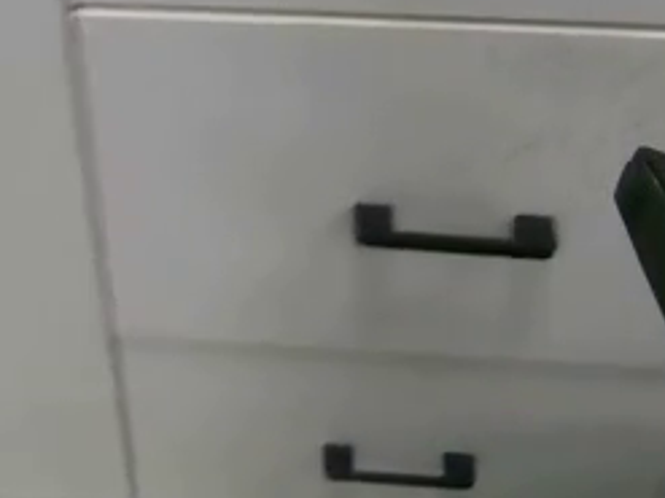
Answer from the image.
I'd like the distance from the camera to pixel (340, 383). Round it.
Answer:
It's about 20in away.
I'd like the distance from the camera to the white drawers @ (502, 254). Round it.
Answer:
It's about 17in away.
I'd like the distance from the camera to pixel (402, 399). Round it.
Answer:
It's about 21in away.
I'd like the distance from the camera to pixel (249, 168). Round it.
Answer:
It's about 16in away.
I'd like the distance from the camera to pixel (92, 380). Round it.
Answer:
It's about 20in away.
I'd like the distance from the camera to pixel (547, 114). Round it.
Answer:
It's about 16in away.
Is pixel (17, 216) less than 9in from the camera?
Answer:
No.
